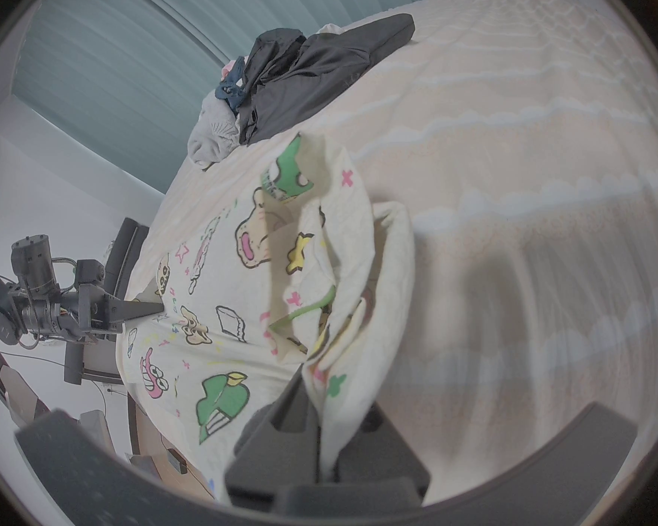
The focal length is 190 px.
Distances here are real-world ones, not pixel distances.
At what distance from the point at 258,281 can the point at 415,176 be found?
0.114 meters

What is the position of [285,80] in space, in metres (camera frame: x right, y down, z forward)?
(-0.062, -0.273, 0.217)

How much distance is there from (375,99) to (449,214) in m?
0.158

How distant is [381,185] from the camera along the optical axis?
0.123m

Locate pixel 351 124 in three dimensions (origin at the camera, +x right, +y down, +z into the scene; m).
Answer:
(0.023, -0.134, 0.163)

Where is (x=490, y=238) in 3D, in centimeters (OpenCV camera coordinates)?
(8.2, -1.2, 8.1)

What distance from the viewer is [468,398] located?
64 mm

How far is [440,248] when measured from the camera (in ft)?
0.306

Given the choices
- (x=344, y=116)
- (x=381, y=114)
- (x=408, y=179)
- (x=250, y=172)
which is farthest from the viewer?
(x=250, y=172)

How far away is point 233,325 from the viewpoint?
0.115 meters

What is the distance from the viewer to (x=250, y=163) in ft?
0.818

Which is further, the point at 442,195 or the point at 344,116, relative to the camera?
the point at 344,116

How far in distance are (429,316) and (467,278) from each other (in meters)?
0.026

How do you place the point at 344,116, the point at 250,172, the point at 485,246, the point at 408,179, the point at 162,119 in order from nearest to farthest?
the point at 485,246
the point at 408,179
the point at 344,116
the point at 250,172
the point at 162,119

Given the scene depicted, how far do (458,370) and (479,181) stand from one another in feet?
0.332

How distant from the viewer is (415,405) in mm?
74

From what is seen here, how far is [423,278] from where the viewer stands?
0.093 meters

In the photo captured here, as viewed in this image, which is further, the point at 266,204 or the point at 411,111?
the point at 411,111

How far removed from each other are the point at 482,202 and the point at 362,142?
10.6 cm

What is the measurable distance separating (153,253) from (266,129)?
0.445 metres

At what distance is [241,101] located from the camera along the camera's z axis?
0.277 metres

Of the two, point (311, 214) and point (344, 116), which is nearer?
point (311, 214)

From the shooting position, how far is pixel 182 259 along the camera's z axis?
0.507 feet
